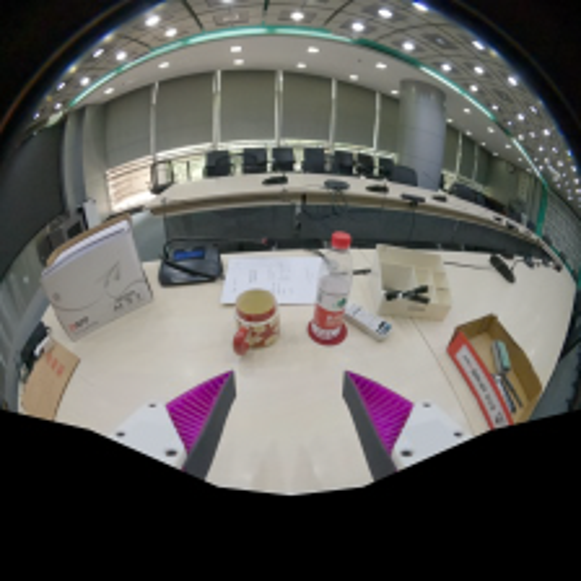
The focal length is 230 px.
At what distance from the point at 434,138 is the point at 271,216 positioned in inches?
144.13

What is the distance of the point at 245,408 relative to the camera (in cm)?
34.6

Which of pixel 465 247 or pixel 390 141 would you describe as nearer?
pixel 465 247

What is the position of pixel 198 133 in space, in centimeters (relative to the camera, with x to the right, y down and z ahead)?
(-195.5, -325.8, 358.5)

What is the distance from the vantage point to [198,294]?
0.584m

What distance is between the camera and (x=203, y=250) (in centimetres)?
67.0

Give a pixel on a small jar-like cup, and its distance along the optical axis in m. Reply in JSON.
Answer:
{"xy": [255, 320], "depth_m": 0.408}

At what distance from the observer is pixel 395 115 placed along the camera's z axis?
13.962 feet

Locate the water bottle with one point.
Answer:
[333,276]

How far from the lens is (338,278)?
379mm

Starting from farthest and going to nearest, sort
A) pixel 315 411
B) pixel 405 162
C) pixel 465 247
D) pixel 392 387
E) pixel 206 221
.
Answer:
pixel 405 162 → pixel 465 247 → pixel 206 221 → pixel 392 387 → pixel 315 411

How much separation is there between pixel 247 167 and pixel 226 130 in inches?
42.08

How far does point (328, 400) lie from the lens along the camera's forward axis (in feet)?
1.194

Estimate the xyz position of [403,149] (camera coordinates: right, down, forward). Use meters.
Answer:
(2.196, -2.761, 3.410)

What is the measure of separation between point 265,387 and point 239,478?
180 millimetres

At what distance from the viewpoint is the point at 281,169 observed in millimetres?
4363

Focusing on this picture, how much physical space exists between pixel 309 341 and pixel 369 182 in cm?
227.8

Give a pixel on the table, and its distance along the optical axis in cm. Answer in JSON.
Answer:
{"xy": [156, 364], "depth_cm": 39.6}

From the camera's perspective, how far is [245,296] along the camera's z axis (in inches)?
17.15

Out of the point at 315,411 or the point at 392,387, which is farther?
the point at 392,387
